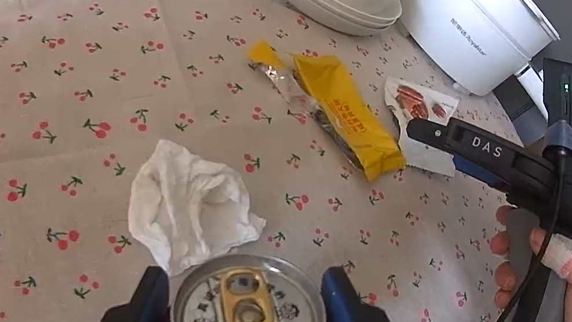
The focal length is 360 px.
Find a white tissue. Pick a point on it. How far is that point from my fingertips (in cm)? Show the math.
Where the fingertips would meet: at (242, 279), depth ≈ 13.1 cm
White tissue: at (189, 213), depth ≈ 19.7 cm
Forward = object depth − fingertip depth = 19.7 − 13.1 = 6.6 cm
Right of the fingertips ≈ -3.0 cm
Down from the fingertips ≈ -2.0 cm
Distance = √(forward² + right² + down²) = √(6.6² + (-3.0)² + (-2.0)²) = 7.5 cm
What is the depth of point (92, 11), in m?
0.25
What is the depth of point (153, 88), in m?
0.24
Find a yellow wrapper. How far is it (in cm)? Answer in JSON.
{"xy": [324, 77], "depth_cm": 29.7}
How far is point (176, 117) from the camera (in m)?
0.23
